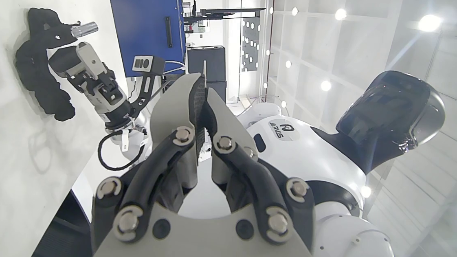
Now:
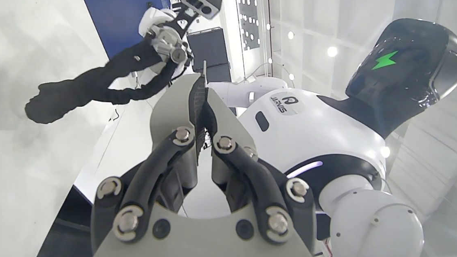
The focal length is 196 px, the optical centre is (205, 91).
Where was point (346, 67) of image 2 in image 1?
[337, 102]
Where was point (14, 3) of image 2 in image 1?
[56, 3]
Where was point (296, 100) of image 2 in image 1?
[292, 128]
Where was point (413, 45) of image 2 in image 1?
[399, 95]
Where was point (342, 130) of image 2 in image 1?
[330, 161]
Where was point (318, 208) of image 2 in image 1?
hidden
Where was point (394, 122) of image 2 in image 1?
[376, 160]
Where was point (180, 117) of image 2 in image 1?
moved
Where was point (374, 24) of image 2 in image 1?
[368, 66]
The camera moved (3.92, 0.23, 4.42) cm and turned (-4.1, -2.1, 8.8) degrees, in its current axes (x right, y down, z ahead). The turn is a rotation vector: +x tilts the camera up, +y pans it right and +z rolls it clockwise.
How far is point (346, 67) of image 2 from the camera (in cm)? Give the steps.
Same point in image 1: (337, 102)
Lens distortion: small
Corrected for the turn = (337, 102) rotated by (4.1, 2.1, -8.8) degrees = (347, 67)
Parallax in x = 347 - 346 = 1 px, too small to triangulate
Depth ~ 448.4 cm
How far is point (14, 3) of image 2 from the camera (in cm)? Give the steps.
Same point in image 1: (56, 3)
Lens distortion: too large to triangulate
Depth ~ 33.0 cm
